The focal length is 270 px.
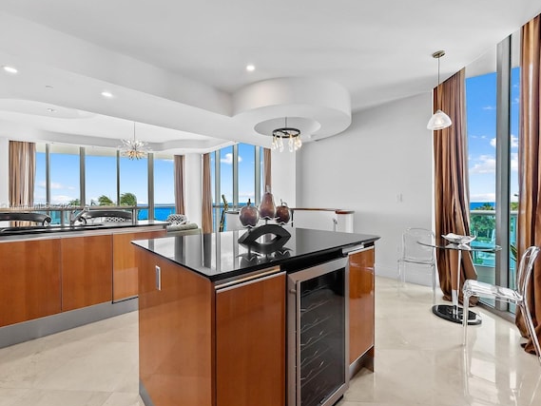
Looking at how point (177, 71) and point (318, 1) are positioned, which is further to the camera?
point (177, 71)

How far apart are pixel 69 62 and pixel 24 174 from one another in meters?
6.37

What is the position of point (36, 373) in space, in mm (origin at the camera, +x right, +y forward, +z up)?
(-1651, 1790, -1200)

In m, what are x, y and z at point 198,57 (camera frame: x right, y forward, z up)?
(-0.78, 2.85, 1.56)

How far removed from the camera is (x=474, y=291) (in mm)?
2336

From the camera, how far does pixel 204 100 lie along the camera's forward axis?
11.5ft

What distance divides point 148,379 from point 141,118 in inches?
139

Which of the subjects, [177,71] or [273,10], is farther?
[177,71]

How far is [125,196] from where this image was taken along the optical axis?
8.18 meters

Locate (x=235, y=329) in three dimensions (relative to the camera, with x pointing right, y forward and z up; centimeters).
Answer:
(-14, 101, -48)

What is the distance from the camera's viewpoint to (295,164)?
574 cm

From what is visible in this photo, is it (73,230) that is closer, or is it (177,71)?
(73,230)

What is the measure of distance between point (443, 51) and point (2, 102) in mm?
6337

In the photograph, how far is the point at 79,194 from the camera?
24.8 feet

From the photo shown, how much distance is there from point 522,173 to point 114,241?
3.89 meters

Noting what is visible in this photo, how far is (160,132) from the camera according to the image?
6888mm

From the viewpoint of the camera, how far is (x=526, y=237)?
237 cm

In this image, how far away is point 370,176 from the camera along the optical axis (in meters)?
4.61

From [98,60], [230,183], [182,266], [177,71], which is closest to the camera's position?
[182,266]

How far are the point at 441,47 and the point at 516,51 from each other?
834 mm

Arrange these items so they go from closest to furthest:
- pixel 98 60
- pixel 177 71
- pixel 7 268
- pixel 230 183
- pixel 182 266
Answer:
pixel 182 266 < pixel 7 268 < pixel 98 60 < pixel 177 71 < pixel 230 183

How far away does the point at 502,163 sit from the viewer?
300 centimetres

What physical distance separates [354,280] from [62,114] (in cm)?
595
